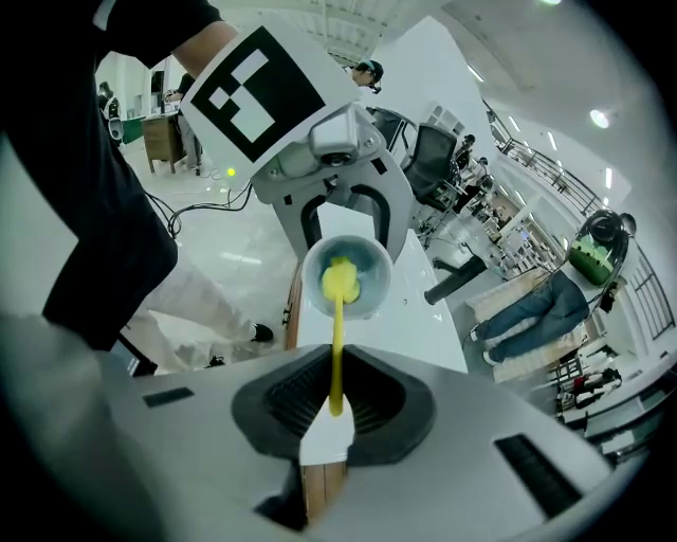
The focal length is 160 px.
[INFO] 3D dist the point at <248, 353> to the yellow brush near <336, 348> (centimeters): 96.6
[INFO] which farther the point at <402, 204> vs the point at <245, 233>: point at <245, 233>
